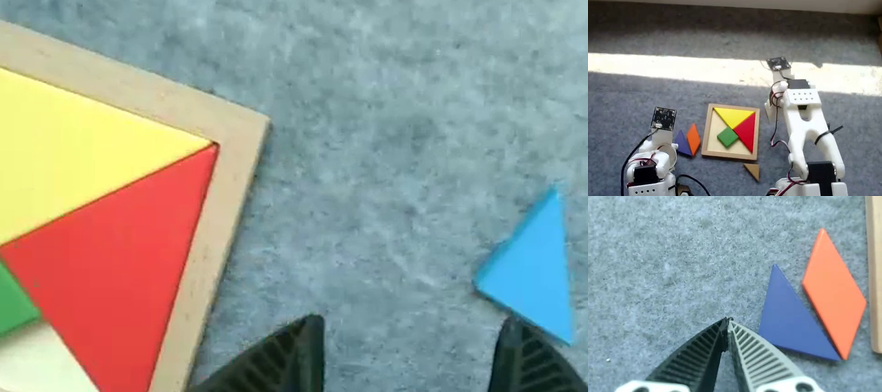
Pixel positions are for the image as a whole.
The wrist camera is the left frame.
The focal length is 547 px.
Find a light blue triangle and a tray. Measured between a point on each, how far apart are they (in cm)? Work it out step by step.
Light blue triangle: pixel (535, 272), depth: about 14.9 cm
Tray: pixel (230, 235), depth: about 14.5 cm
Difference across the image: about 8.2 cm
Depth difference = 14.9 - 14.5 = 0.4 cm
Straight-line distance = sqrt(difference across the image^2 + depth difference^2) = sqrt(8.2^2 + 0.4^2) = 8.2 cm
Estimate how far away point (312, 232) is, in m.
0.154
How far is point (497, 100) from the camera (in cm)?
14.2
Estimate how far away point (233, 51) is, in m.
0.139
